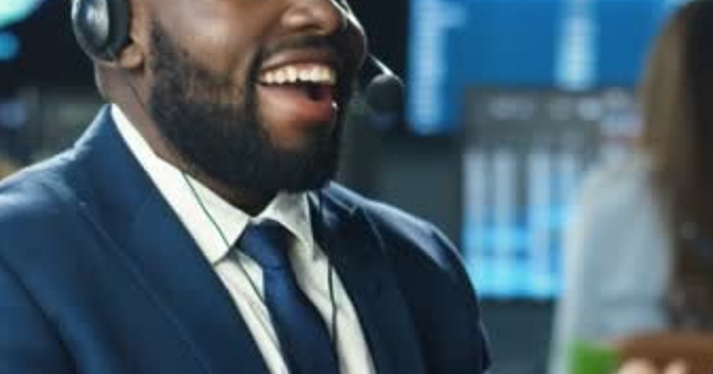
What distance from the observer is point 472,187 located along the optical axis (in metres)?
3.42

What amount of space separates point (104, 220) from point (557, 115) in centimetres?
229

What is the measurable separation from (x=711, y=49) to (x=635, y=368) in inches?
41.5

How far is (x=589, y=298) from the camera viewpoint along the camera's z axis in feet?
9.65

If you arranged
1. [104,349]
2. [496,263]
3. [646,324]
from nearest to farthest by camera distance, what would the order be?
[104,349] → [646,324] → [496,263]

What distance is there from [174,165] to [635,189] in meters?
1.80

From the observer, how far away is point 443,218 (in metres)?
4.23

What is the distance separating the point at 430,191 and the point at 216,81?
10.1 ft

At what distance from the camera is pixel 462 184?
3414 millimetres

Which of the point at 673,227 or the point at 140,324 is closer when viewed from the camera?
the point at 140,324

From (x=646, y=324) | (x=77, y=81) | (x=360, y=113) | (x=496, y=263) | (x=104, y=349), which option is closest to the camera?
(x=104, y=349)

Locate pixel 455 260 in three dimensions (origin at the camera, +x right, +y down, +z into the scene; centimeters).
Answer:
(8, 6, 136)

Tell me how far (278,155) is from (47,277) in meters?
0.17

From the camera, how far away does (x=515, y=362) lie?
136 inches

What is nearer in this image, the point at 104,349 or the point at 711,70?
the point at 104,349

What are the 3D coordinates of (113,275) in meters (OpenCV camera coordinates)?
(-0.16, 0.06, 1.15)

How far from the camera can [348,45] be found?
1192 mm

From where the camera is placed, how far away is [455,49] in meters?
4.12

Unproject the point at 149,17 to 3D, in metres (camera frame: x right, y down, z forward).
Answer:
(-0.14, -0.11, 1.20)

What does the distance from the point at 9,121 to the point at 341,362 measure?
303 centimetres

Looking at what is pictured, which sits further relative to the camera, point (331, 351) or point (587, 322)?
point (587, 322)

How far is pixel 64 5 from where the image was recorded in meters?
4.13

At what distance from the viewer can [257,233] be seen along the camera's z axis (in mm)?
1223
